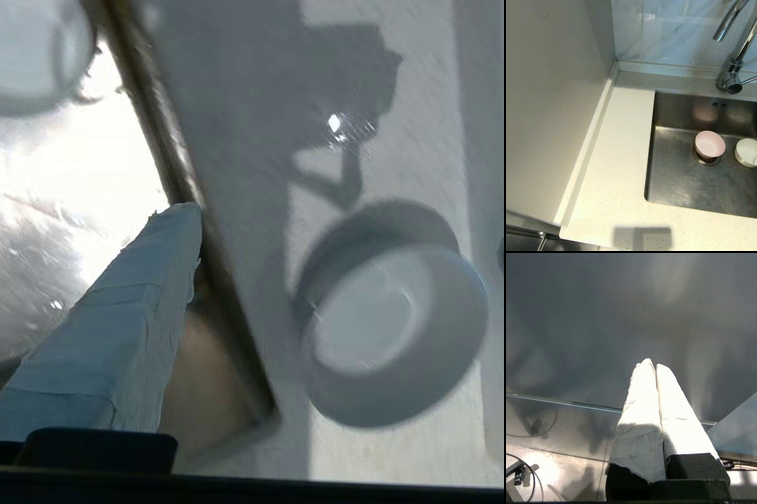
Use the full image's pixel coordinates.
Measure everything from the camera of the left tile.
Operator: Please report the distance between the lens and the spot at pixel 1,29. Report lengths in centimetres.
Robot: 38.1 centimetres or so.
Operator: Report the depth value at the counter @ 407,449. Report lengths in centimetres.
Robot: Roughly 34.7 centimetres.
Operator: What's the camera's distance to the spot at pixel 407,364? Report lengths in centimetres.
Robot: It's about 31.0 centimetres away.
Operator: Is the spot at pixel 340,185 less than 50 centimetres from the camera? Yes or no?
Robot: yes
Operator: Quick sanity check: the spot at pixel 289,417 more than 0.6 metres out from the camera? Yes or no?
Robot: no
